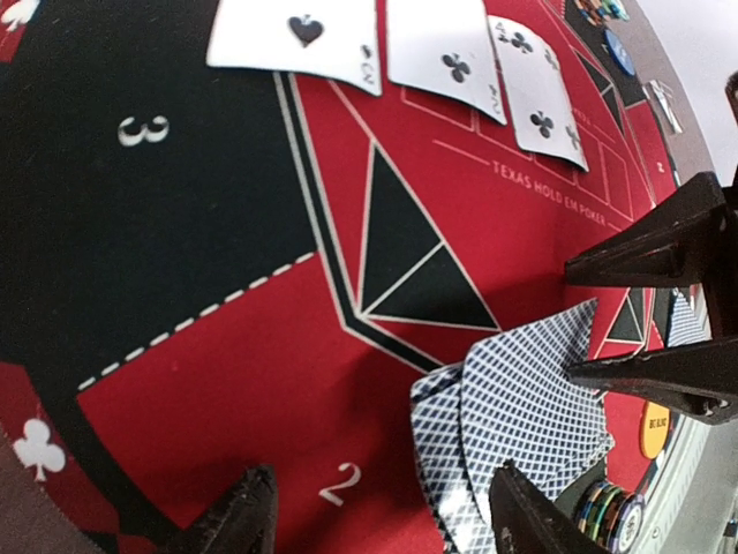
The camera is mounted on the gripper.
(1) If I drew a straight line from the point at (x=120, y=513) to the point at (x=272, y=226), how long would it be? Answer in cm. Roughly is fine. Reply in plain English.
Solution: Estimated: 9 centimeters.
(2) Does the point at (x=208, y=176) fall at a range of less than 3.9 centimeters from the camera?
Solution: nope
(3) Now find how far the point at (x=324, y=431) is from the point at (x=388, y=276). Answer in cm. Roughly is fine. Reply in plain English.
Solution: They're about 5 centimeters apart.
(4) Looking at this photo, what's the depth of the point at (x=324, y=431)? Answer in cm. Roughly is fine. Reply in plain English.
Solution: The point at (x=324, y=431) sits about 11 centimeters away.
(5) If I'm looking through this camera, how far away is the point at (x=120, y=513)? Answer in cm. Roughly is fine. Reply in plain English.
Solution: Its depth is about 7 centimeters.
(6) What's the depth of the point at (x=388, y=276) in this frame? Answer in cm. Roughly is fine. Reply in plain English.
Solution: 12 centimeters or so.
